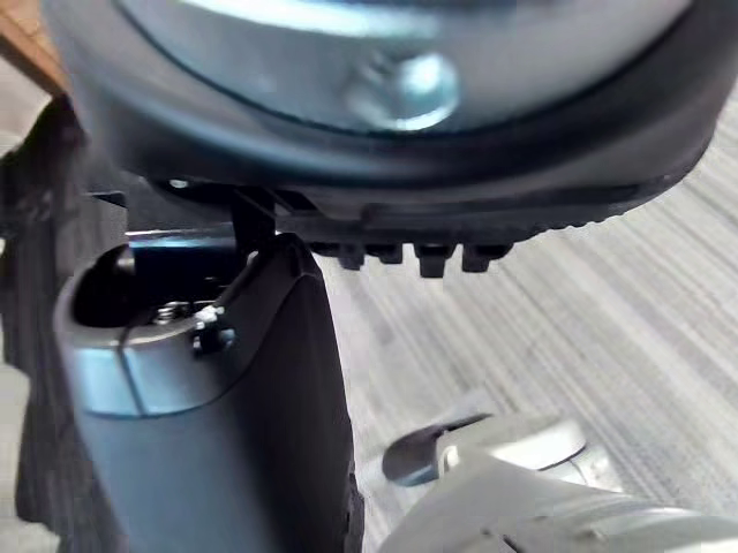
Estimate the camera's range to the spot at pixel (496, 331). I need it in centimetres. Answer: 59.5 cm.
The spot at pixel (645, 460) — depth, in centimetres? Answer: 51.6 cm.
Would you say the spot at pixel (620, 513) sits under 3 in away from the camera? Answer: No.
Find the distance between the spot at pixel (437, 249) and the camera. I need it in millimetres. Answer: 100 mm.
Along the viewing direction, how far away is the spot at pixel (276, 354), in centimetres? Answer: 6.4 cm.
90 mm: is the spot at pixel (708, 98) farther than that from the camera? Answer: No.
